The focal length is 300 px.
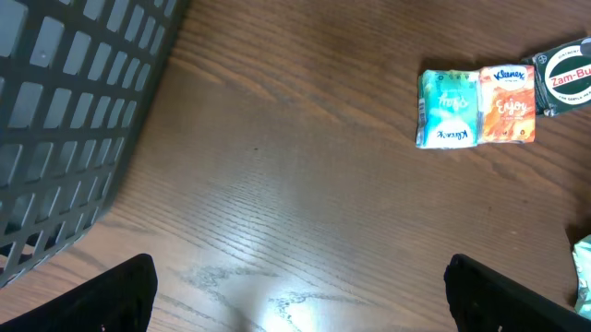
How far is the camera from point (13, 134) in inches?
6.21

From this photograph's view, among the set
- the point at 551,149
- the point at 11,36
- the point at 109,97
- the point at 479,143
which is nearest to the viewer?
the point at 11,36

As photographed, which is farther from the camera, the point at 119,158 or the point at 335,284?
the point at 335,284

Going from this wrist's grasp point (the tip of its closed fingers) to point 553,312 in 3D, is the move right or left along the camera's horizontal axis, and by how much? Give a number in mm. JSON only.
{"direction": "right", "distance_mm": 52}

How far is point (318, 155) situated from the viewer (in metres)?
0.324

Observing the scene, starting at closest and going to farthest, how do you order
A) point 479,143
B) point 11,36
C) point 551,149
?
point 11,36 < point 479,143 < point 551,149

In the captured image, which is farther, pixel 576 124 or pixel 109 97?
pixel 576 124

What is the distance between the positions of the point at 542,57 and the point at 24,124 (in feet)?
1.350

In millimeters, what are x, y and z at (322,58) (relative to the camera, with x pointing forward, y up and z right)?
(315, 114, 26)

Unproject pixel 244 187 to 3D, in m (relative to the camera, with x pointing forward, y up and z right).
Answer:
(0.330, -0.023, -0.059)

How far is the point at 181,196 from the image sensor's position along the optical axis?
1.094 feet

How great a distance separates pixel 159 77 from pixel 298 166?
0.580ft

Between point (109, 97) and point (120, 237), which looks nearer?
point (109, 97)

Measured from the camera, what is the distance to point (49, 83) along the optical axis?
0.167m

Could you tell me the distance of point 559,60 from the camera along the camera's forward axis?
0.285m

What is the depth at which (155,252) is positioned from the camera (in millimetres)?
341

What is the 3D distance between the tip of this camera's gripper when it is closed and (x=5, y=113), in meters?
0.167

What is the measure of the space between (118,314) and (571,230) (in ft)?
1.380

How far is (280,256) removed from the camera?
33.6cm

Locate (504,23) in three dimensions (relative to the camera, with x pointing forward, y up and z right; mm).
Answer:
(305, 148, 212)

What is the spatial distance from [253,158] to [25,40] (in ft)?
0.681

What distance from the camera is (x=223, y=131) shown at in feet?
1.067

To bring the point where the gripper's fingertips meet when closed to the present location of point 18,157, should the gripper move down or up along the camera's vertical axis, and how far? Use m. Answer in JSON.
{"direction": "up", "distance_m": 0.039}

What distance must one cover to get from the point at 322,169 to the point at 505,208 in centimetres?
20.3

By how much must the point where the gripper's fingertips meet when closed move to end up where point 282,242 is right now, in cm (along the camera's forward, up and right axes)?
(23.9, -5.0, -1.7)

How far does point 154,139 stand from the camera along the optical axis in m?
0.329

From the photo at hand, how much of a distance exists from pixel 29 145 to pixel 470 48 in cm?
37.8
